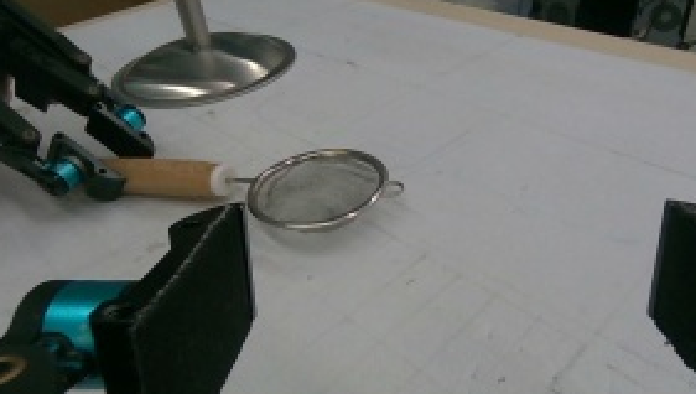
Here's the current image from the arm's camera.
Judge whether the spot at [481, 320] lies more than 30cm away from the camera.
No.

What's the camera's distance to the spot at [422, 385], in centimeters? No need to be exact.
18

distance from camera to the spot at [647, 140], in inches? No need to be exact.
12

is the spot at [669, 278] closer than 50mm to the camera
No.

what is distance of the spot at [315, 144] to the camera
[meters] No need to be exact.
0.33

